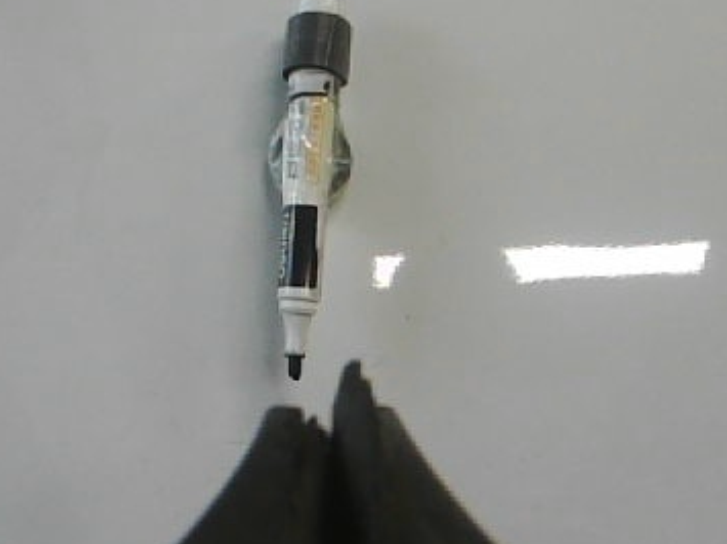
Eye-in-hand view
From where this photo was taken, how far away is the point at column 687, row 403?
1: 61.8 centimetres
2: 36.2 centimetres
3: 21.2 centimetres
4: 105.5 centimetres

2

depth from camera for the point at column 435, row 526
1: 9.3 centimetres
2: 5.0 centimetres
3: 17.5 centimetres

1

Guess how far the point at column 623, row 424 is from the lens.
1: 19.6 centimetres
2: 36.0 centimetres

2

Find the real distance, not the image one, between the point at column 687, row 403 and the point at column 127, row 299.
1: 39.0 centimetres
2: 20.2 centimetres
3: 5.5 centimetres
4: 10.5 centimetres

2

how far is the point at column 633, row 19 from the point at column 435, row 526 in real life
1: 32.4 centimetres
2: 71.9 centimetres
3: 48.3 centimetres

1

